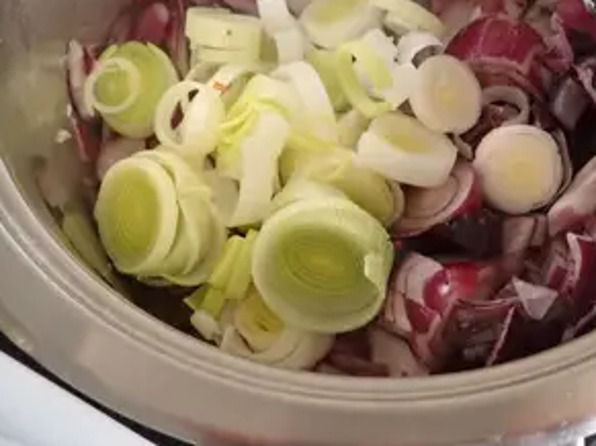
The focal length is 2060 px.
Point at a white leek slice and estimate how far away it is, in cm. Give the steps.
Location: (322, 264)
Edges: (254, 242), (386, 287)
Size in the image = sqrt((386 - 254)^2 + (287 - 242)^2) = 139 px
Actual size: about 3.4 cm
Distance = focal length * actual size / size in the image = 2060 * 3.4 / 139 = 50.4 cm
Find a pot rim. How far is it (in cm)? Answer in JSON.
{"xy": [289, 397], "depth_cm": 44.2}
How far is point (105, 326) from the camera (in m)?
0.451
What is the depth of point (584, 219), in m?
0.535
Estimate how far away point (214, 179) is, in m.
0.543
